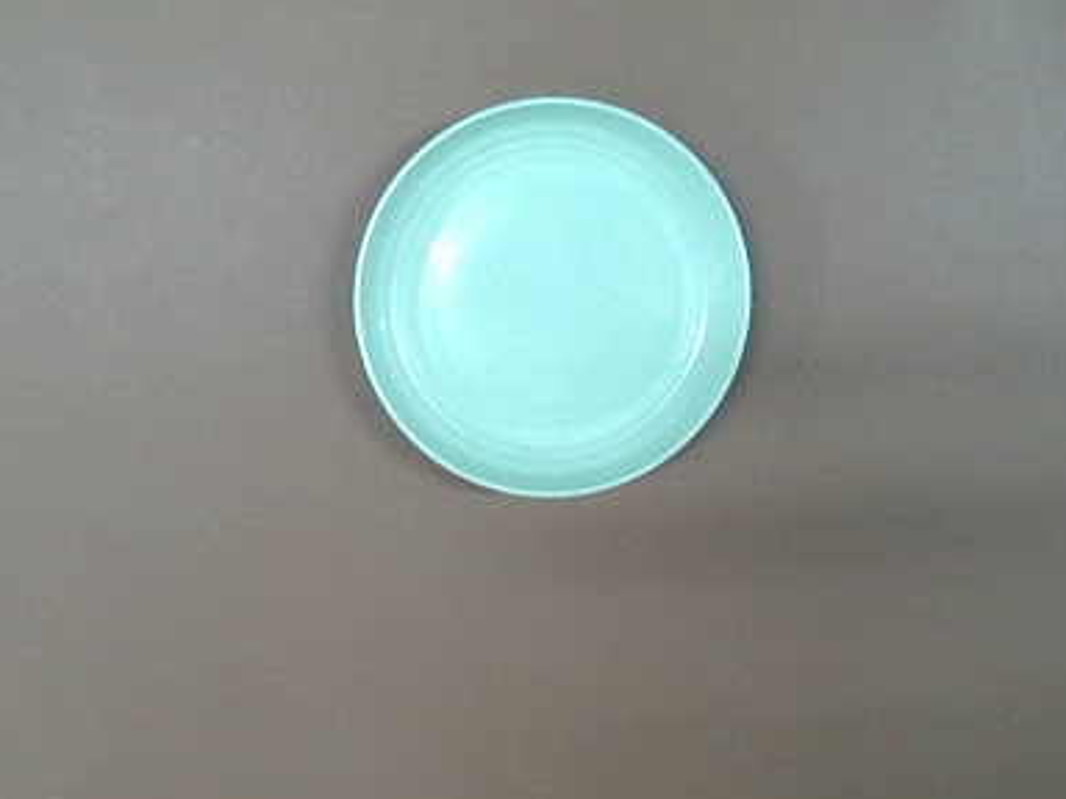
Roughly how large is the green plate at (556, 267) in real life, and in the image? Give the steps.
Real span ≈ 19.8 cm
Opposite edges: (553, 98), (553, 495)
Span in pixels = 495 - 98 = 397 px
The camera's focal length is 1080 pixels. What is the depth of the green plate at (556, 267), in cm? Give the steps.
Depth = focal length * real span / span in pixels = 1080 * 19.8 / 397 = 53.9 cm
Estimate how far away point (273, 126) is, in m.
0.549
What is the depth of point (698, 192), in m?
0.536
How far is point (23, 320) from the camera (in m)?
0.570
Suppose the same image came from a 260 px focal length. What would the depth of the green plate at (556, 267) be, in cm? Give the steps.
Depth = focal length * real span / span in pixels = 260 * 19.8 / 397 = 13.0 cm
